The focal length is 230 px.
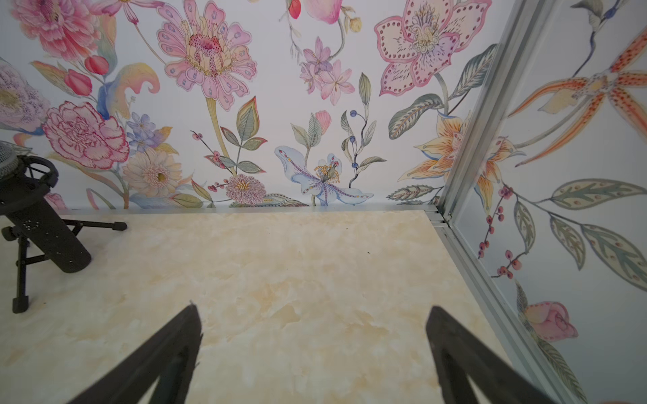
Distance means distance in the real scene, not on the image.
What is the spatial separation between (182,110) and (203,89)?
0.059 meters

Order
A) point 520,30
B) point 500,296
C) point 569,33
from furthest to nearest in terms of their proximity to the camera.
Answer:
point 500,296, point 520,30, point 569,33

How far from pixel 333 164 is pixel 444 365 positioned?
413mm

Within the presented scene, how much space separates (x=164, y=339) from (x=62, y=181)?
2.176 feet

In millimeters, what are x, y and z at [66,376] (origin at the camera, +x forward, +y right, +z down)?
(275, -305, 207)

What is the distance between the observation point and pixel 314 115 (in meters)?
0.420

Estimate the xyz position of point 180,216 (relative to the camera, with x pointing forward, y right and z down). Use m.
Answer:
(0.507, -0.306, 0.044)

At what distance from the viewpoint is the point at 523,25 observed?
0.332 metres

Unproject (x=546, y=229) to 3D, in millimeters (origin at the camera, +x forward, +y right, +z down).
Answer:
(339, 346, 48)

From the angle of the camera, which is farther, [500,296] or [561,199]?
[500,296]

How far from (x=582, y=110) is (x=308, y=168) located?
1.345ft

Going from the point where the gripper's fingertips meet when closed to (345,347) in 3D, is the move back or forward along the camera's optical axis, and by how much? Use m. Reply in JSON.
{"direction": "forward", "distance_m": 0.205}

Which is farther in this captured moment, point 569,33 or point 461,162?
point 461,162

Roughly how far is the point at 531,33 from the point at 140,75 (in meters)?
0.608

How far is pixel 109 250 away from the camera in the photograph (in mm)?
429

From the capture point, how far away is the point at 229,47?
0.356 metres

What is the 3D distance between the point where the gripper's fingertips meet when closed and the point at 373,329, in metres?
0.267

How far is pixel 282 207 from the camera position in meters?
0.542

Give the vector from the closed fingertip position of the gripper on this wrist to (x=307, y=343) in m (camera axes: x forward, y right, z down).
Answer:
(0.209, -0.014, 0.136)

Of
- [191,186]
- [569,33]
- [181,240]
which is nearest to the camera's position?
[569,33]

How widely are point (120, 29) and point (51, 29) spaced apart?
0.103 metres

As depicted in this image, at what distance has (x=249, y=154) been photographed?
46.2 centimetres

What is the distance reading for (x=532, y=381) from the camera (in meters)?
0.282

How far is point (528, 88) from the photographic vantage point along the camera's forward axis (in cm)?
34.7

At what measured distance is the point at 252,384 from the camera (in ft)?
0.884

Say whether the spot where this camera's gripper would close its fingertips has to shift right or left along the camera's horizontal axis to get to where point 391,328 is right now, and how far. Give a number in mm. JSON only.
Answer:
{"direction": "right", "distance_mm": 104}

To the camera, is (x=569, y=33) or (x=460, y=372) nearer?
(x=460, y=372)
